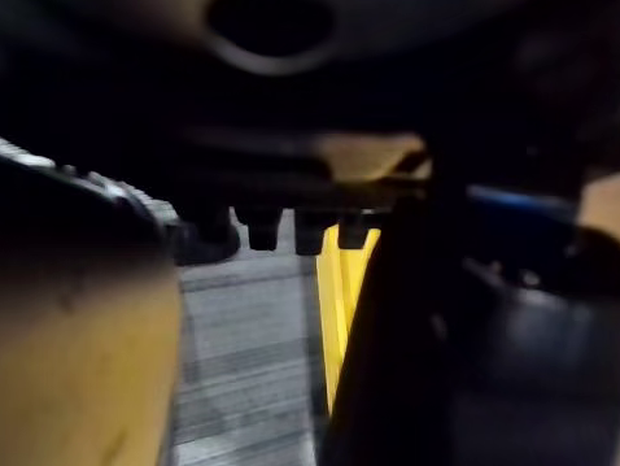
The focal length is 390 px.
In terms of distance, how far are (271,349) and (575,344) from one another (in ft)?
2.005

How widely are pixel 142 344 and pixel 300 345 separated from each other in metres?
0.594

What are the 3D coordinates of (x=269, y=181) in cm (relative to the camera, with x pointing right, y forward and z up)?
(-0.6, 6.1, 0.8)

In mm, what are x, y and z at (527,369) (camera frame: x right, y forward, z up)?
(26, 47, -17)

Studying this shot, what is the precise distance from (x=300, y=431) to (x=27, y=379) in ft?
2.240

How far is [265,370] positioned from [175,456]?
0.184 m

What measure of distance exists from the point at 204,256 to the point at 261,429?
1.948 ft

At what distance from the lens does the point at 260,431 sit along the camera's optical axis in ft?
2.031

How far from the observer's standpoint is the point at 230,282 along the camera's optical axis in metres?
0.593

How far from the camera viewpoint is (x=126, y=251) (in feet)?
0.228

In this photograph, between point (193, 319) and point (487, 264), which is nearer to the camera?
point (487, 264)

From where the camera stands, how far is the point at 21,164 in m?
0.065

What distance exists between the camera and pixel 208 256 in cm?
12.1

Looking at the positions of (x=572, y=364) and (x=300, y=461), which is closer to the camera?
(x=572, y=364)

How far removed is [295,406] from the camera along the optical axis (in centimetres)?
64.3

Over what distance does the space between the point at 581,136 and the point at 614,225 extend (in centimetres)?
36.5

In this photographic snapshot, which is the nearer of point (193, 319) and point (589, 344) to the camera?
point (589, 344)

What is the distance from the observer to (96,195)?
0.254 feet

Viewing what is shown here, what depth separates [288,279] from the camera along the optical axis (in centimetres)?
63.2

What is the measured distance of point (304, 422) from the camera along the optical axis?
25.60 inches

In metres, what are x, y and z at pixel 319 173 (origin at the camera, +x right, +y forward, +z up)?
(0.001, 0.059, 0.009)
